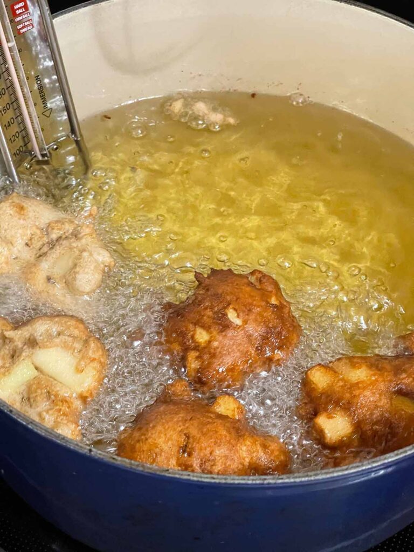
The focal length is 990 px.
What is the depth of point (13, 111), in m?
0.552
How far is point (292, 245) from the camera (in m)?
0.550
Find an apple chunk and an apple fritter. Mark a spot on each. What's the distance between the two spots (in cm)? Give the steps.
Apple chunk: pixel (63, 368), depth ≈ 45.5 cm
Apple fritter: pixel (200, 436), depth ≈ 41.7 cm
Gap in the image plane ≈ 6.8 cm
Depth gap = 45.5 − 41.7 = 3.8 cm
Total distance = √(gap in the image plane² + depth gap²) = √(6.8² + 3.8²) = 7.8 cm
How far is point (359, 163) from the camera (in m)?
0.599
